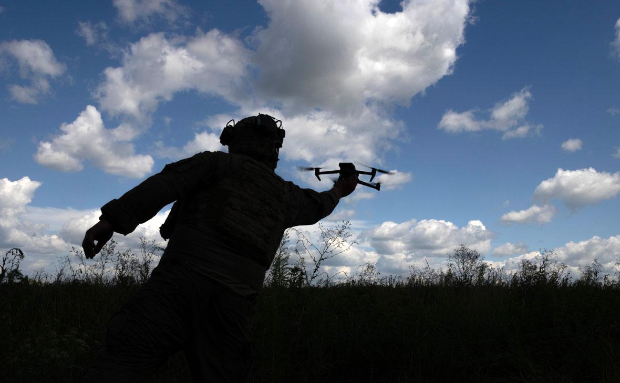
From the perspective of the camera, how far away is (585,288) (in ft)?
22.4

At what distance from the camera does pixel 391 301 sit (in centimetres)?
554

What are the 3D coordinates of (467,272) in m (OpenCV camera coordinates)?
(3.11, 1.61, 8.52)

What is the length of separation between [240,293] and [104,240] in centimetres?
85

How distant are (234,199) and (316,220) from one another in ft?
3.41

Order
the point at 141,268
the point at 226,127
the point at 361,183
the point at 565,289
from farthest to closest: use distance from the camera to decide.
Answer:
the point at 565,289 → the point at 141,268 → the point at 361,183 → the point at 226,127

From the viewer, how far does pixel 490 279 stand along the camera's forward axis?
8.56 m

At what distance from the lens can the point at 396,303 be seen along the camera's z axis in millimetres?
5492

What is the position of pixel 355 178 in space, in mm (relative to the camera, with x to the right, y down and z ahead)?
(451, -125, 4285)

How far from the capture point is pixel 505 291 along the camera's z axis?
714 centimetres

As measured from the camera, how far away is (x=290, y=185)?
11.6ft

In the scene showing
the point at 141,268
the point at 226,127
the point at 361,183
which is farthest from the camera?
the point at 141,268

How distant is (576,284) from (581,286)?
0.35 metres

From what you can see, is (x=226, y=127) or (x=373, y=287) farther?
(x=373, y=287)

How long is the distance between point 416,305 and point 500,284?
329 cm

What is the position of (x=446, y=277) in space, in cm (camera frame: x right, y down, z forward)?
(272, 170, 857)

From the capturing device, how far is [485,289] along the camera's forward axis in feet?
25.0

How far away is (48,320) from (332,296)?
3.53 meters

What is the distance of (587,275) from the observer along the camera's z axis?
813 cm

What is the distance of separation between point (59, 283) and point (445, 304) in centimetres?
663

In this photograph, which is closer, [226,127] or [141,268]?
[226,127]

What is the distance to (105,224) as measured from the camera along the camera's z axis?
2463 millimetres
